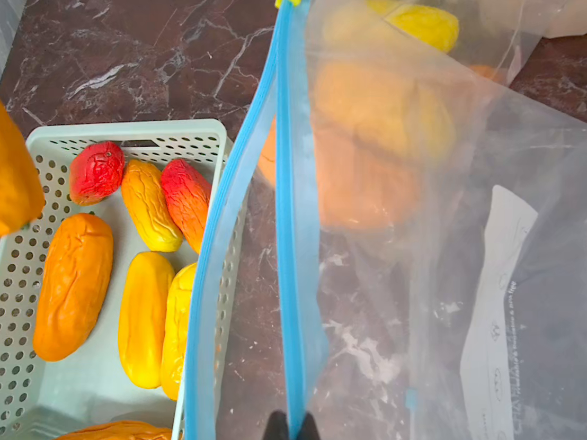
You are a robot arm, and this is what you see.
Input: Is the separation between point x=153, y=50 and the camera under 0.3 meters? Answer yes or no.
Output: no
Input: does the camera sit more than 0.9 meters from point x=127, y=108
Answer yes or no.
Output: no
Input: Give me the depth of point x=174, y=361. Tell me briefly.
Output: It's roughly 0.324 meters from the lens.
